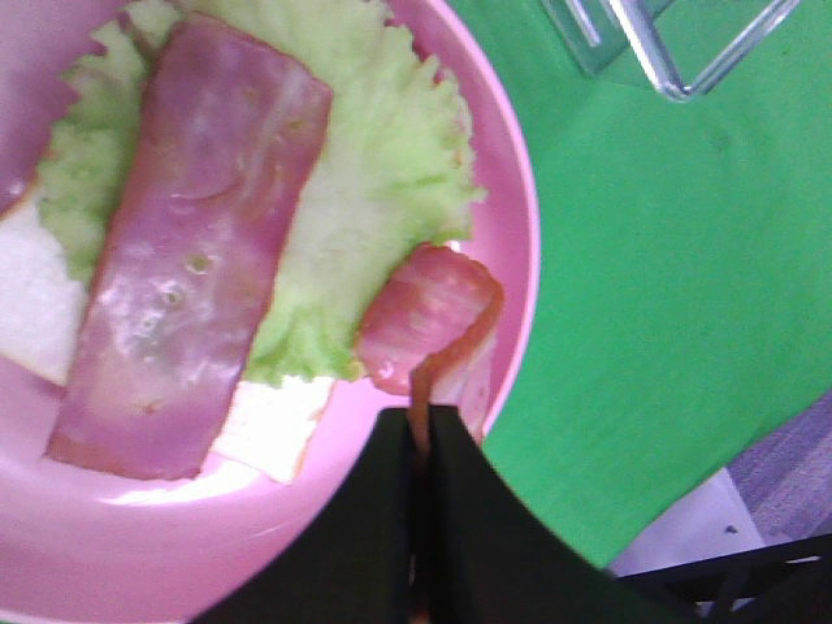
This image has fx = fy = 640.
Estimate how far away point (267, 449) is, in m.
0.200
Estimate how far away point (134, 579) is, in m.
0.198
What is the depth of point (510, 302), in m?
0.215
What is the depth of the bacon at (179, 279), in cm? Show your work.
Physical size ≈ 12.3 cm
Edges: (115, 472), (259, 42)
Size in pixels = √((259 - 115)² + (472 - 42)²) = 453 px
Depth = focal length · physical size / size in pixels = 640 · 12.3 / 453 = 17.4 cm
